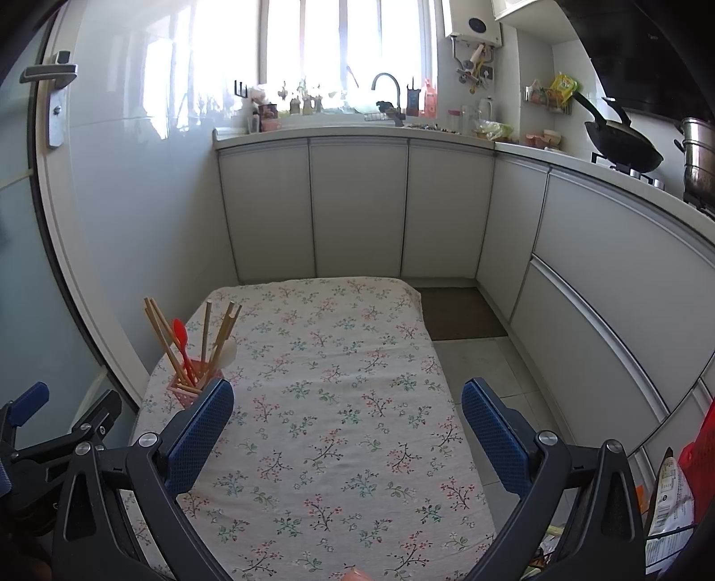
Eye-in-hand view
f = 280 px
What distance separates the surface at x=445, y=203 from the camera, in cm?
That's 110.1 cm.
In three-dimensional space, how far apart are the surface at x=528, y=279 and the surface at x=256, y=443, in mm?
Looks like 984 mm.
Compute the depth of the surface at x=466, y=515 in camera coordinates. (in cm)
The depth is 28.2 cm.
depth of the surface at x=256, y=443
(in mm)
About 393 mm from the camera.
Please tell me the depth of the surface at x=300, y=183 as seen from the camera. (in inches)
The camera is 41.5 in from the surface at x=300, y=183.
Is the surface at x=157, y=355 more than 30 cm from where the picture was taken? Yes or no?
yes
